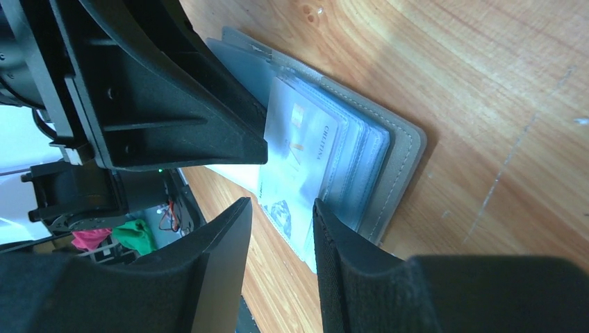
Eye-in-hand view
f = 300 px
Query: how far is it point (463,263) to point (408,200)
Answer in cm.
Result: 9.3 centimetres
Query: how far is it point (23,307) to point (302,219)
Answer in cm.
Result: 13.9 centimetres
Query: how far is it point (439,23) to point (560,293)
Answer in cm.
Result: 9.1 centimetres
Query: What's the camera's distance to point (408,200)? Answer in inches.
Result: 4.8 inches
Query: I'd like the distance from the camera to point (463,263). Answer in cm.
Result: 3.3 centimetres
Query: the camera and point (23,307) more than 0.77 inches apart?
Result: yes
